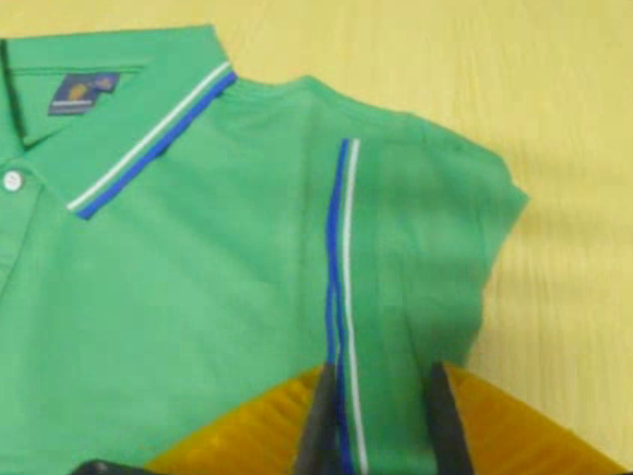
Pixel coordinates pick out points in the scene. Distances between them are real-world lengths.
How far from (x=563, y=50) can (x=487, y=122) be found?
0.095m

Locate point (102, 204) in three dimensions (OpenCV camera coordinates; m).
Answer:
(-0.089, -0.012, 0.184)

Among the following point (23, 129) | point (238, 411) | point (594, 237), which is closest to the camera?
point (238, 411)

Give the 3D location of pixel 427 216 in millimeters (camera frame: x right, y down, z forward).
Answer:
(43, -9, 183)

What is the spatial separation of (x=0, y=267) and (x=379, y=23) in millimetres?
243

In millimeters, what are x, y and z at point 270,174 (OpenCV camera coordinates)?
(-19, -29, 196)

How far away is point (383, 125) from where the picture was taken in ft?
0.677

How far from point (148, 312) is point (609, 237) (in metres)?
0.186

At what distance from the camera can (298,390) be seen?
13.7 cm

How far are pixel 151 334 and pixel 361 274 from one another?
0.259ft

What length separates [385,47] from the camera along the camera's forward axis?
0.237 meters

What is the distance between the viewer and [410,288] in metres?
0.170

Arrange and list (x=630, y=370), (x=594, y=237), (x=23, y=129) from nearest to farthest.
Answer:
(x=630, y=370), (x=594, y=237), (x=23, y=129)

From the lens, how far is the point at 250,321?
16.1 centimetres

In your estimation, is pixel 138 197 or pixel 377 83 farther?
pixel 377 83

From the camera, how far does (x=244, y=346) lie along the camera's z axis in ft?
0.515

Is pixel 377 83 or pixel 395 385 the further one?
pixel 377 83

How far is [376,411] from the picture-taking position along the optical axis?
0.491 feet

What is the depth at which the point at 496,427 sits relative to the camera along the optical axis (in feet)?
0.355

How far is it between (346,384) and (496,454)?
66mm

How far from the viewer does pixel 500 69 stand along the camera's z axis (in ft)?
0.748

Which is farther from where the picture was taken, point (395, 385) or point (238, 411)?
point (395, 385)

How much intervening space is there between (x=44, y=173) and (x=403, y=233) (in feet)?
0.514
